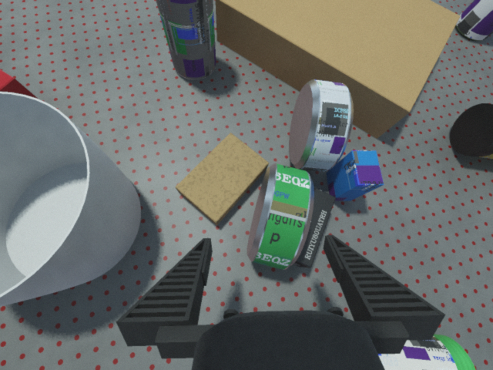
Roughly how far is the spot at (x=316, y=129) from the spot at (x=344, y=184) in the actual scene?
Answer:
Around 66 mm
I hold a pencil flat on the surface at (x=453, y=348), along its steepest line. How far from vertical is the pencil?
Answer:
Around 39 degrees
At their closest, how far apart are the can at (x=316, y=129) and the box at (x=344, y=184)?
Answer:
Around 9 mm
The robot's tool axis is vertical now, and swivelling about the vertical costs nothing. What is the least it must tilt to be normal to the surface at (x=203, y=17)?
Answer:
Around 90 degrees
